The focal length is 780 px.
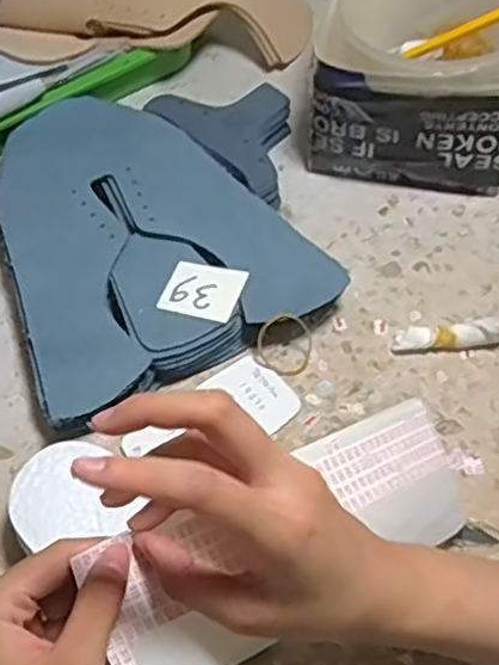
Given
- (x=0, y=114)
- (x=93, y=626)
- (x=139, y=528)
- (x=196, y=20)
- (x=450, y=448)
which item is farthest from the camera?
(x=196, y=20)

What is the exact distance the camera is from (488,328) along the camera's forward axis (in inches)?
18.92

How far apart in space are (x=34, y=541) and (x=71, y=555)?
81mm

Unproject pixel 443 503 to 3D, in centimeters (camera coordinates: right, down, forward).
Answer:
(9.8, 8.9, 41.1)

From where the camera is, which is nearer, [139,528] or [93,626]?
[93,626]

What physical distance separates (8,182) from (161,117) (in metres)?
0.12

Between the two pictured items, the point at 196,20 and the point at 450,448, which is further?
the point at 196,20

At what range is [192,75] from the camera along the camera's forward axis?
650 mm

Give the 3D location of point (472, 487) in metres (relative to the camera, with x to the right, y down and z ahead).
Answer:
(0.120, 0.086, 0.438)

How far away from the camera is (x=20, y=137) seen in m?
0.56

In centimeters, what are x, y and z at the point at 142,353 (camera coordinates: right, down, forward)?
(-6.4, 1.3, 45.7)

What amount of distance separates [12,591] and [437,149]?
385mm

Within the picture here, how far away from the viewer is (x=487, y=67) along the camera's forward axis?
0.48 metres

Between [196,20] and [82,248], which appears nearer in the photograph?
[82,248]

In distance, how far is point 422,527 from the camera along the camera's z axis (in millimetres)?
402

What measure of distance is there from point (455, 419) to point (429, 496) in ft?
0.24

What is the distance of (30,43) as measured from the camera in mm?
621

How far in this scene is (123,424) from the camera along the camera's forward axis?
288mm

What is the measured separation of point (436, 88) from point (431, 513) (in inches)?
9.82

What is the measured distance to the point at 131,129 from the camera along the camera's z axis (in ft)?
1.86

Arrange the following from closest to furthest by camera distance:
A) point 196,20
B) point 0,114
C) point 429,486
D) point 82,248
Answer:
point 429,486 < point 82,248 < point 0,114 < point 196,20

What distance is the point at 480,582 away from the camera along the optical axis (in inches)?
13.18

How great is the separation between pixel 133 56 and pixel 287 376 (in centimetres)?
29.1
